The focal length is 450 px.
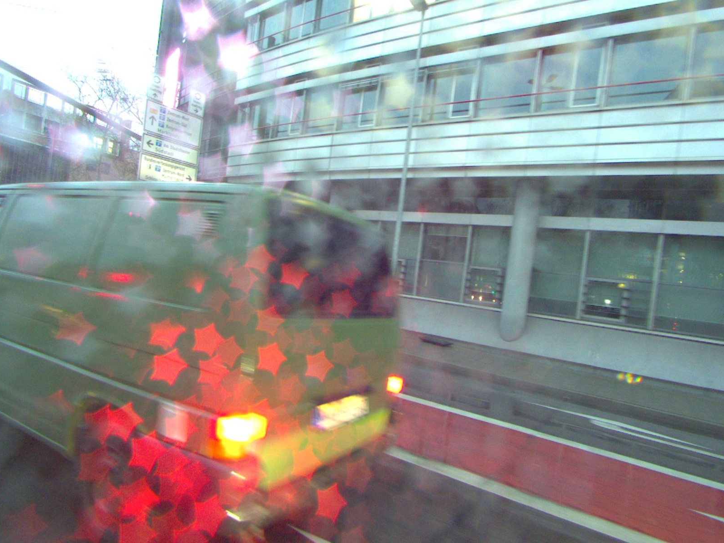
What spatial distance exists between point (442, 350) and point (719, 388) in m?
5.52

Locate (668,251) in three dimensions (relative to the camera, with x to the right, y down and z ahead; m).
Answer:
(7.14, -0.45, 10.48)

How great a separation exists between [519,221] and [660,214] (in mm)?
3092

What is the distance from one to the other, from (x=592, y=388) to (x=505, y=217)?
5144 millimetres

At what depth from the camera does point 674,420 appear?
720cm

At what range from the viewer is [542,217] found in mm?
11590

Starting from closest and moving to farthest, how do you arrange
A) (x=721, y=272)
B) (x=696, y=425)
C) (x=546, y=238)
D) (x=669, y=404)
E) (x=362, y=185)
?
(x=696, y=425) → (x=669, y=404) → (x=721, y=272) → (x=546, y=238) → (x=362, y=185)

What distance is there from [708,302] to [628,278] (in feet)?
5.23

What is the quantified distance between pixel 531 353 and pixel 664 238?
3880 millimetres

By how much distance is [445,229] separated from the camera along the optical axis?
1349 cm

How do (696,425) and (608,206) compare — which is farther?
(608,206)

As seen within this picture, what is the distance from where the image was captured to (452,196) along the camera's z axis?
13.2 meters

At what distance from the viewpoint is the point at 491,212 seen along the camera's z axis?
12551mm

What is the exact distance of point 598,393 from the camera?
811 centimetres

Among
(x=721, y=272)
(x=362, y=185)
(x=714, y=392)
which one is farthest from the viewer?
(x=362, y=185)

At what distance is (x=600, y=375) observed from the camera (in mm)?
10004

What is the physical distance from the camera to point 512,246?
11352mm

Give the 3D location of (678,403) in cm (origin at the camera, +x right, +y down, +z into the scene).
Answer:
(576, 230, 809)

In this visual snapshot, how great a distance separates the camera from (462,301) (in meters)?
12.7

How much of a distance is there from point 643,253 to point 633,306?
1256 mm

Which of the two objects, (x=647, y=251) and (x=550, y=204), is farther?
(x=550, y=204)

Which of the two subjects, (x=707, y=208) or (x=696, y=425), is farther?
(x=707, y=208)

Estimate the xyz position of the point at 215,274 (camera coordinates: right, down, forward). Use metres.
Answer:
(-0.67, 0.01, 2.03)
